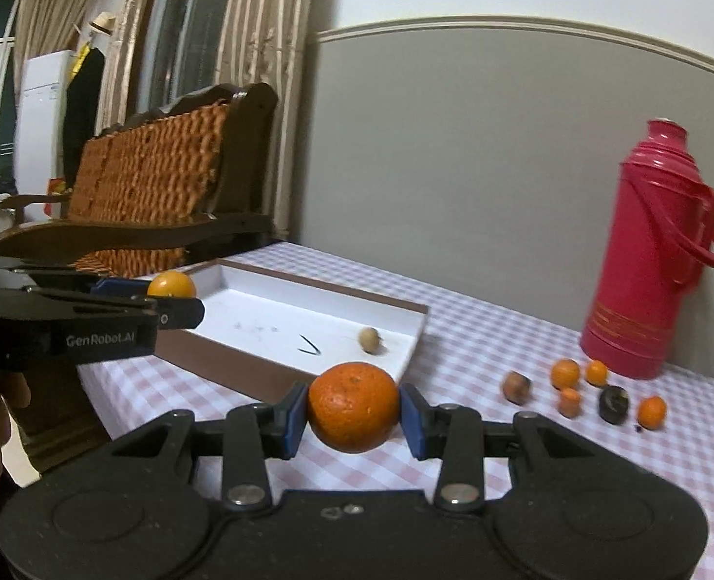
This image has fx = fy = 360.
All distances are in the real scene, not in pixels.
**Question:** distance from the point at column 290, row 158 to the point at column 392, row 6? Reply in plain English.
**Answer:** Taking depth into account, the point at column 290, row 158 and the point at column 392, row 6 are 45.9 cm apart.

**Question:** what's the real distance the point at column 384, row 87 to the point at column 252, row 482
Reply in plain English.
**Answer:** The point at column 252, row 482 lies at a distance from the point at column 384, row 87 of about 80.1 cm.

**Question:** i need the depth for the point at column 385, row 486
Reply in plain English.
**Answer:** Relative to the camera, the point at column 385, row 486 sits at a depth of 22.8 cm.

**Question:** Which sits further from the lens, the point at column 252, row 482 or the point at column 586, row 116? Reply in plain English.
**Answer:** For the point at column 586, row 116 versus the point at column 252, row 482, the deeper object is the point at column 586, row 116.

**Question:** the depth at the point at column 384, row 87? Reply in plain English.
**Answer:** The scene depth at the point at column 384, row 87 is 69.9 cm.

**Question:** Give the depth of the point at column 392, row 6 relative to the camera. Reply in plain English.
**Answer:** The camera sees the point at column 392, row 6 at a depth of 65.4 cm.

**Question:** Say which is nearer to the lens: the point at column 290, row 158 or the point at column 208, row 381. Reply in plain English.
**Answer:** Comparing how far the point at column 290, row 158 and the point at column 208, row 381 are from the camera, the nearer is the point at column 208, row 381.

